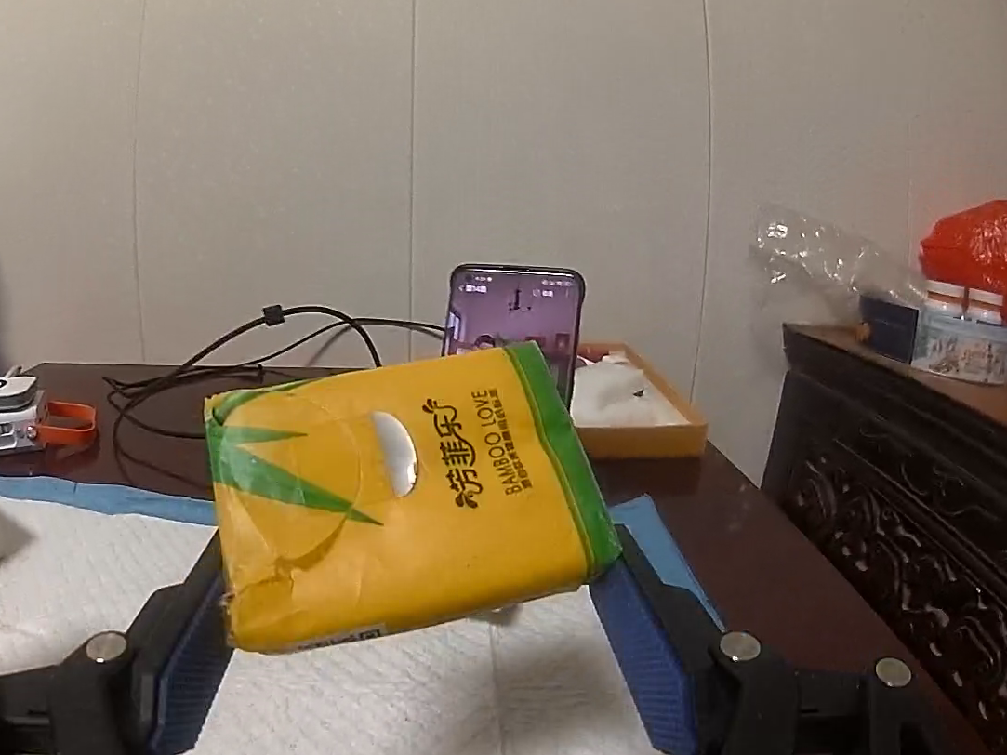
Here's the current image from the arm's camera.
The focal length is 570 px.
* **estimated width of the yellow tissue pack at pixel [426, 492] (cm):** 7.1
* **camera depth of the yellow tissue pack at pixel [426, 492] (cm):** 10.3
